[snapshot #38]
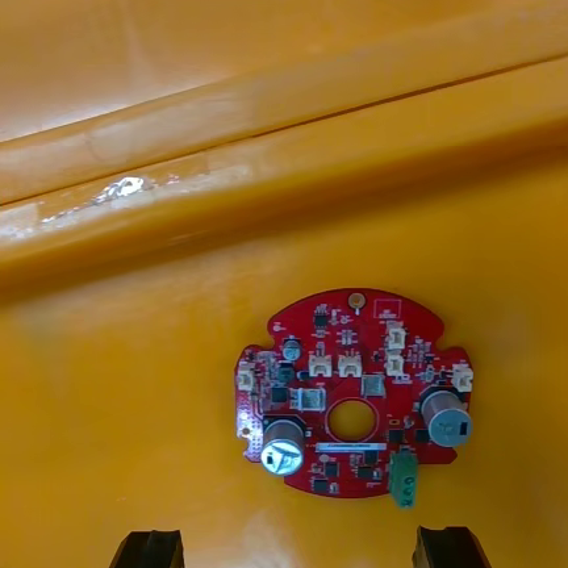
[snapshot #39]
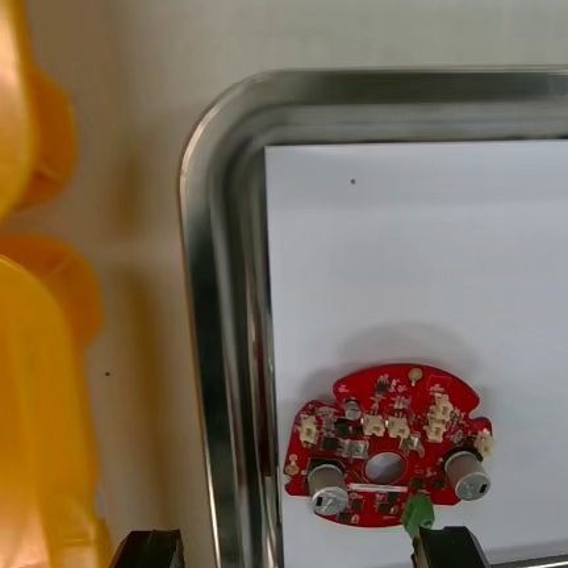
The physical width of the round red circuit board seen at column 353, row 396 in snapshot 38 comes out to nine centimetres.
